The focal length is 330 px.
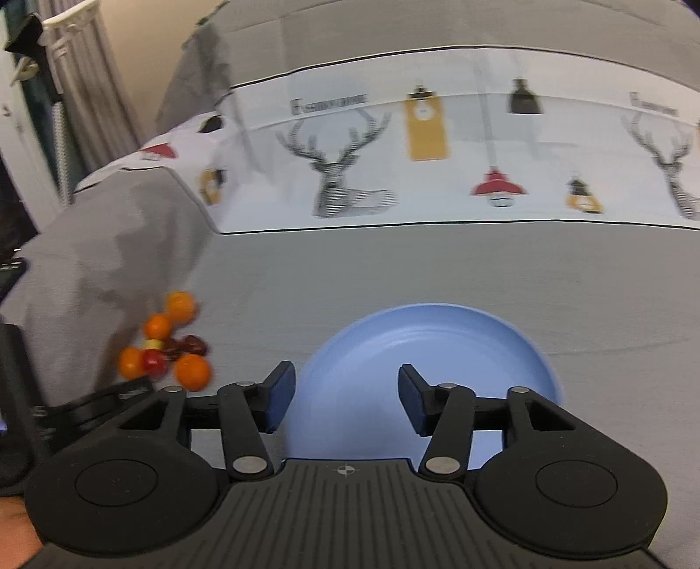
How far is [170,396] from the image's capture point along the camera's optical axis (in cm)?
8.2

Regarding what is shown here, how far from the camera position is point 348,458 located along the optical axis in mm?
217

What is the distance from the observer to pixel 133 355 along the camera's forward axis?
302 mm

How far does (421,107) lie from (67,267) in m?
0.527

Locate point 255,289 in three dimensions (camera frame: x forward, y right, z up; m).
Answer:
(0.383, -0.111, 0.003)

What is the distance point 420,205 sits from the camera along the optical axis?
44.2 centimetres

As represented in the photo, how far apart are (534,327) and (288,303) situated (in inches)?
9.97

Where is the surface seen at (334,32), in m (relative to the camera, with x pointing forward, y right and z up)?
(0.424, -0.023, 0.441)

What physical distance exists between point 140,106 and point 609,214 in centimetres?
118.9

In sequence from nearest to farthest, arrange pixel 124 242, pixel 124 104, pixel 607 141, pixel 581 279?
pixel 581 279 < pixel 124 242 < pixel 607 141 < pixel 124 104

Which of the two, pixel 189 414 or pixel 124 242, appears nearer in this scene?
pixel 189 414

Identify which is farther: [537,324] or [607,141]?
[607,141]

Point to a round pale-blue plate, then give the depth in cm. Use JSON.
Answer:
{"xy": [437, 342], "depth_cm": 27.0}

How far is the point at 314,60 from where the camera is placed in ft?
1.483

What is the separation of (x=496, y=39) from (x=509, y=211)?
30.2 cm

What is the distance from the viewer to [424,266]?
1.165 ft

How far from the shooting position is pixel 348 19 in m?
0.409

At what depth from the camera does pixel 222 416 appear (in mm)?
75
